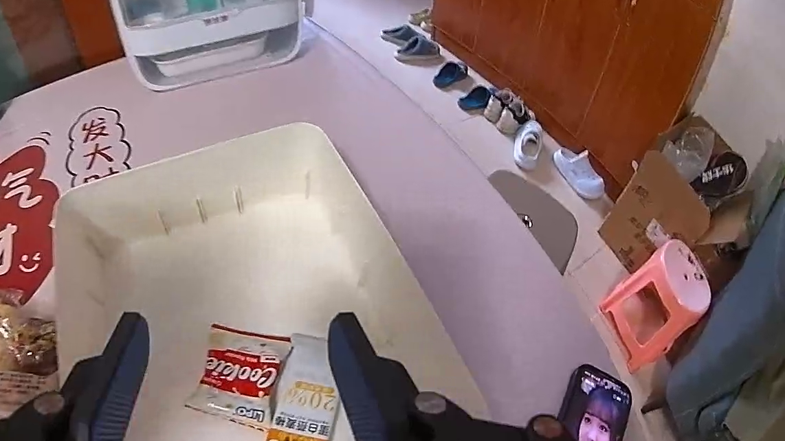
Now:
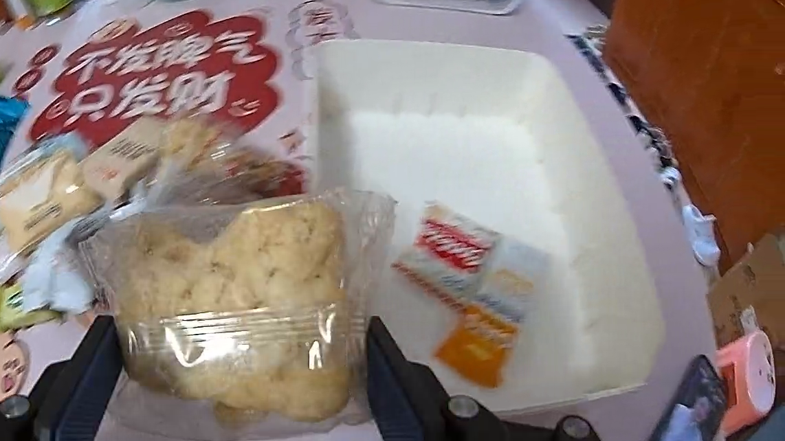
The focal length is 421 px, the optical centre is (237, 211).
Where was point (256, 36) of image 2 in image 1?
[36, 171]
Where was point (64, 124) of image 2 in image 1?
out of view
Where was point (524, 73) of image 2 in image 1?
[294, 145]
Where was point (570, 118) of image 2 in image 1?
[350, 189]
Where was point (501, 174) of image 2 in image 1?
[292, 265]
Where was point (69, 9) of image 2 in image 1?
out of view
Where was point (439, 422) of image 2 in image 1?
on the gripper
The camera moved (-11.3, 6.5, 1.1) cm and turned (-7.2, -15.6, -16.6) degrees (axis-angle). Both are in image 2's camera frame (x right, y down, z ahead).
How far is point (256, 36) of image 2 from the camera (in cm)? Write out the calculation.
Match in image 1: (36, 171)
Lens distortion: too large to triangulate
Depth by eye ~ 53.9 cm
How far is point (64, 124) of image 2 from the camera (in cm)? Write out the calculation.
Match in image 1: out of view, so can't triangulate
Depth by eye ~ 49.3 cm
